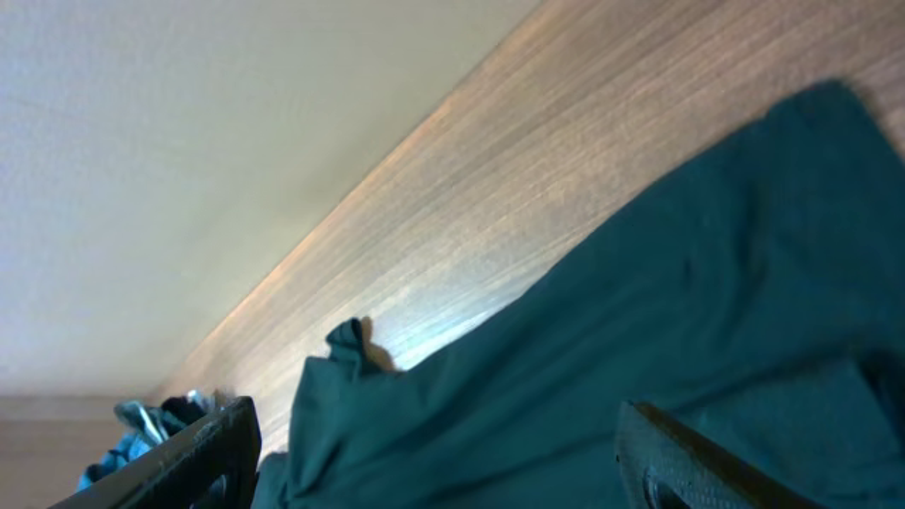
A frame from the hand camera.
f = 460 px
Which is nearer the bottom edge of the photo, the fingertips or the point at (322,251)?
the fingertips

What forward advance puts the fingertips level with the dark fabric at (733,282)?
15 cm

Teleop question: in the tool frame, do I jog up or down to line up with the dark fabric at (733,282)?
down

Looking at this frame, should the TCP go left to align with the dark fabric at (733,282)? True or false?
false

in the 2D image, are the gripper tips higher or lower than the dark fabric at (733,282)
lower

